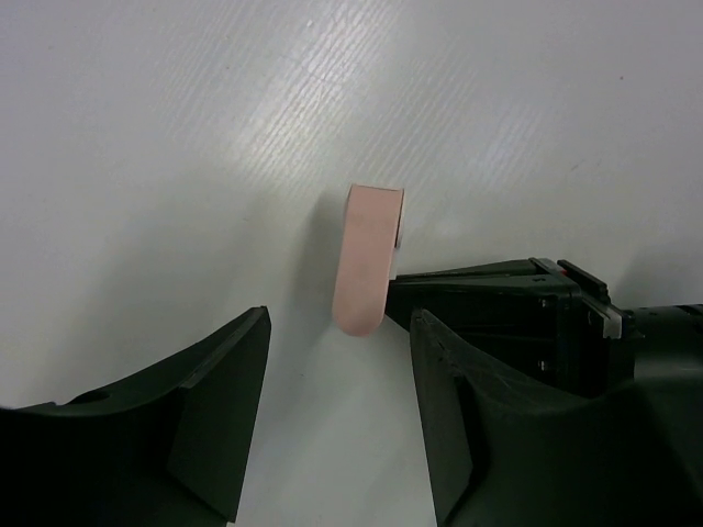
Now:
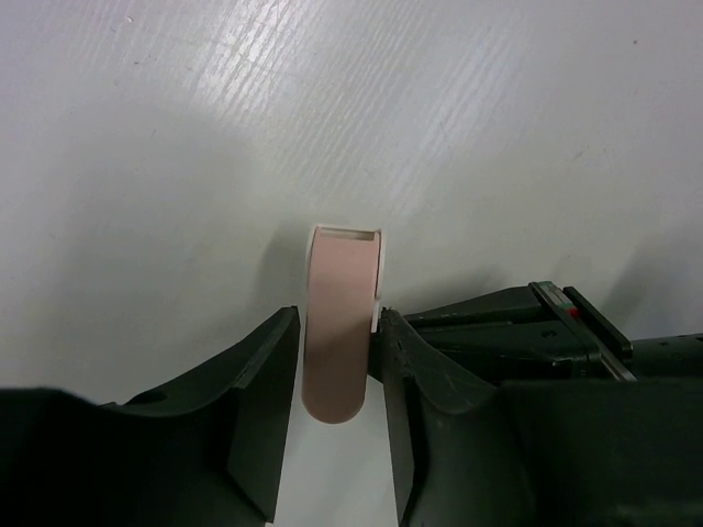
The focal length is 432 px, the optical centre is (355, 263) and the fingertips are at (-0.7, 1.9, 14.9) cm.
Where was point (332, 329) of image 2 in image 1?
[357, 252]
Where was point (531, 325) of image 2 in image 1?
[525, 276]
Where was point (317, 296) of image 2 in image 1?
[352, 226]
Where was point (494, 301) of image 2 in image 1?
[498, 266]
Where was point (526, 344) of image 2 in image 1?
[520, 285]
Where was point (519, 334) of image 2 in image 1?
[514, 280]
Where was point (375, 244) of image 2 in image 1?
[398, 193]
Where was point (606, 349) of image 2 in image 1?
[588, 294]
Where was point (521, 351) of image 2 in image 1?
[514, 288]
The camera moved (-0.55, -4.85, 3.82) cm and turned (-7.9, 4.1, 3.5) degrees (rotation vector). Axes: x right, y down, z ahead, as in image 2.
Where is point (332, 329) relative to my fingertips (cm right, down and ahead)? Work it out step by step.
In image 1: (357, 252)
Lens distortion: small
With the camera's turn undone = (357, 252) rotated by (7.9, -4.1, -3.5) degrees = (323, 193)
Disparity in y = 193 - 329 = -136 px
Pixels from centre = 193 - 263 = -70 px
Depth = (focal length * move down - pixels from centre * move ahead) / disparity = (432 * (-4.85) - (-70) * 3.82) / (-136) = (-2095.2 - (-267.4)) / (-136) = -1827.8 / (-136) = 13.4 cm
Right of the camera = (x - centre x) * depth / focal length = (332 - 355) * 13.4 / 432 = -0.7 cm
Down from the camera = (y - centre y) * depth / focal length = (329 - 263) * 13.4 / 432 = 2.0 cm
Offset = (right, down, depth) - fingertips = (-0.7, 2.0, 13.4) - (-0.7, 1.9, 14.9) = (0.0, 0.1, -1.5) cm
Between the fingers? yes
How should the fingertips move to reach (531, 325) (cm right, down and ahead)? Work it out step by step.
In image 1: (525, 276)
Lens distortion: small
With the camera's turn undone = (525, 276) rotated by (7.9, -4.1, -3.5) degrees = (490, 207)
Disparity in y = 207 - 325 = -118 px
Pixels from centre = 207 - 263 = -56 px
Depth = (focal length * move down - pixels from centre * move ahead) / disparity = (432 * (-4.85) - (-56) * 3.82) / (-118) = (-2095.2 - (-213.92)) / (-118) = -1881.28 / (-118) = 15.9 cm
Right of the camera = (x - centre x) * depth / focal length = (531 - 355) * 15.9 / 432 = 6.5 cm
Down from the camera = (y - centre y) * depth / focal length = (325 - 263) * 15.9 / 432 = 2.3 cm
Offset = (right, down, depth) - fingertips = (6.5, 2.3, 15.9) - (-0.7, 1.9, 14.9) = (7.2, 0.4, 1.0) cm
Between the fingers? no
